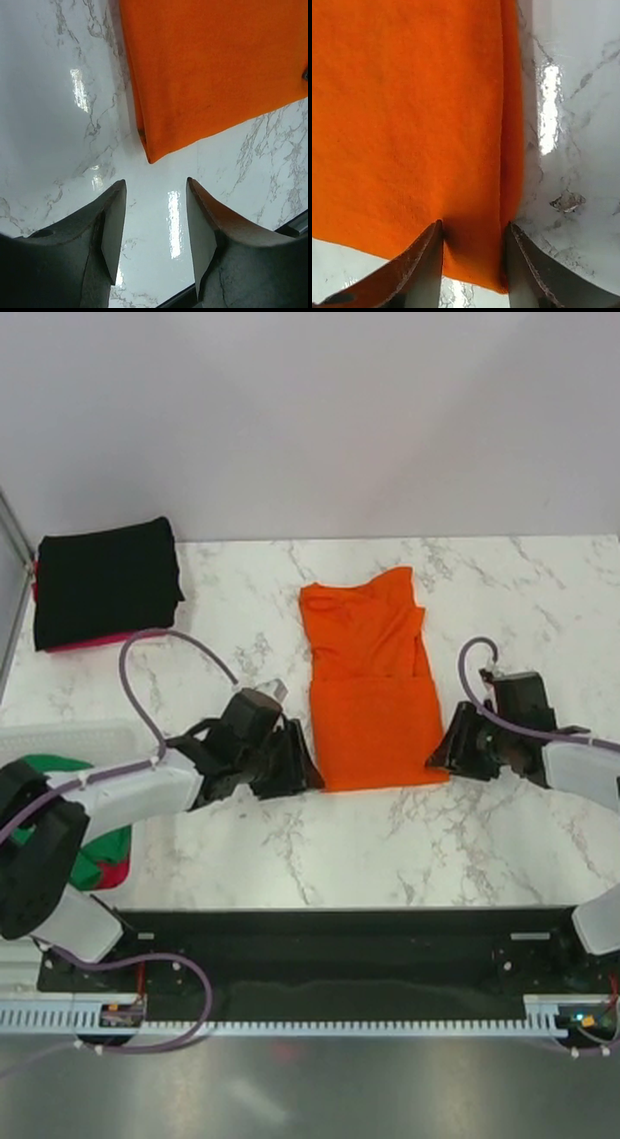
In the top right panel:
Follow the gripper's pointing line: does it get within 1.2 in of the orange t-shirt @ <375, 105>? no
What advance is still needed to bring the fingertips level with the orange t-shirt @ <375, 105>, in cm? roughly 5.1 cm
